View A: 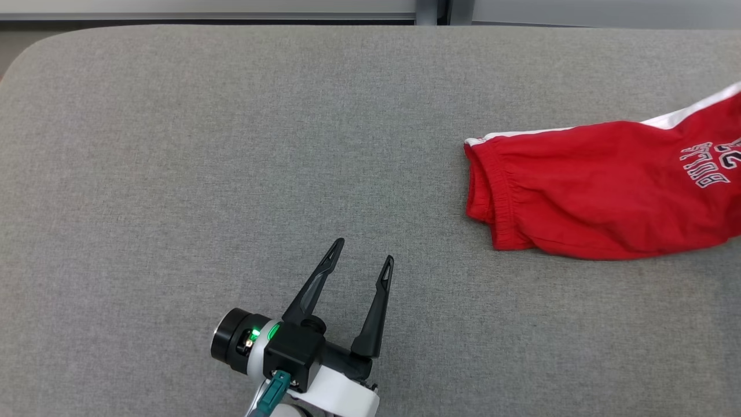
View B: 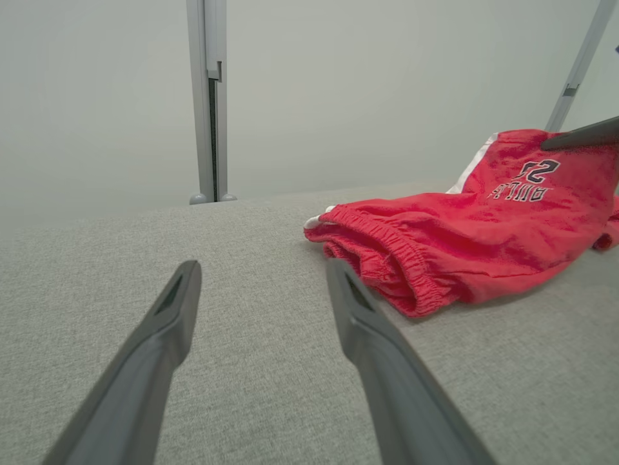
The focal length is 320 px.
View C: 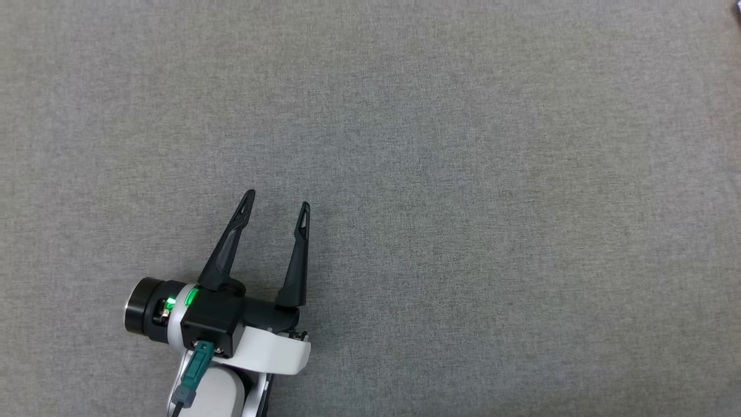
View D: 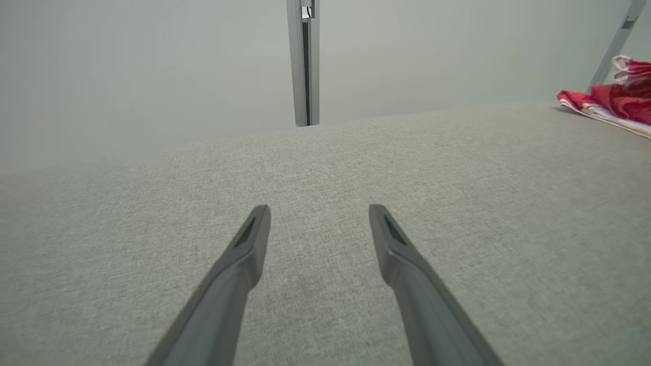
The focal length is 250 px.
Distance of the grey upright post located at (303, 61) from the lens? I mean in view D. I'd say 56.9 cm.
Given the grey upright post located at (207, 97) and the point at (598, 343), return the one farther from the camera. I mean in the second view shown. The grey upright post located at (207, 97) is deeper.
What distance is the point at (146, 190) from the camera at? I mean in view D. Estimated at 19.9 cm.
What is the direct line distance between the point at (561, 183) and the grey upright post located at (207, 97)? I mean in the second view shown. That's roughly 56.7 cm.
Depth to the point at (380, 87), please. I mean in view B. It's roughly 74.7 cm from the lens.
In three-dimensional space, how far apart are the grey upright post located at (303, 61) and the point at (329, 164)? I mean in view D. Roughly 44.8 cm.
